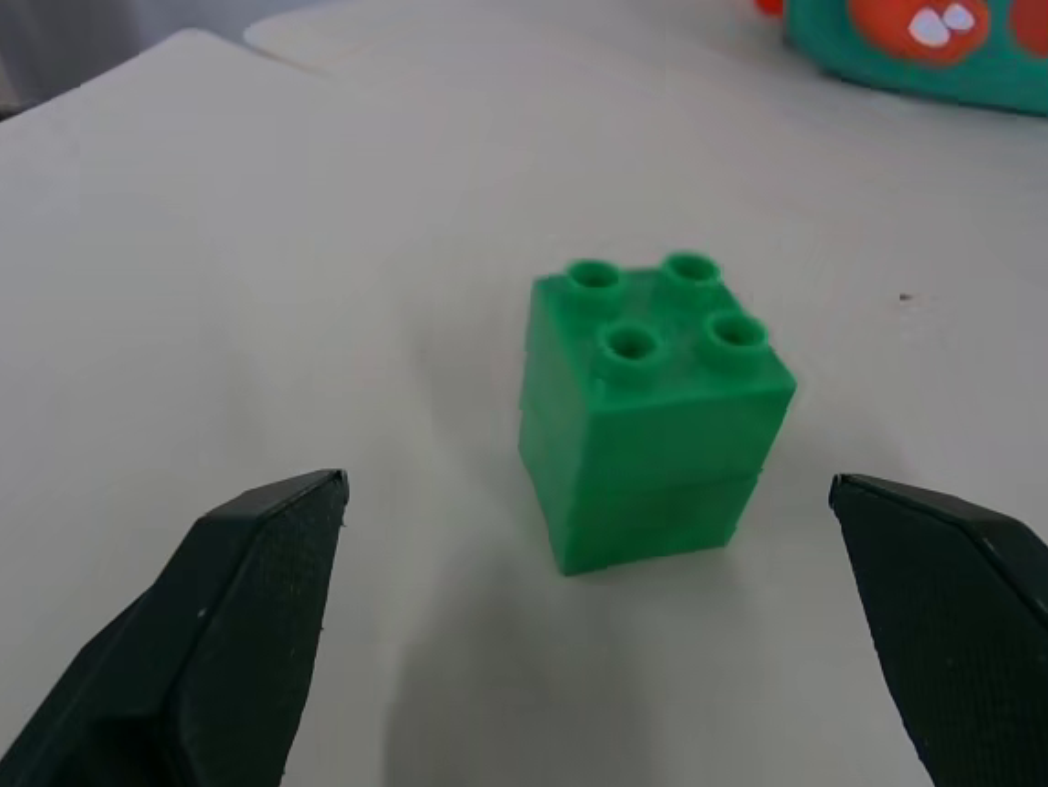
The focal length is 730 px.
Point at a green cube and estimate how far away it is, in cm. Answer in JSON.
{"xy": [652, 412], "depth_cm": 10.4}
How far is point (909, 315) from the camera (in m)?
0.19
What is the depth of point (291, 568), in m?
0.08
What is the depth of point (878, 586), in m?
0.09
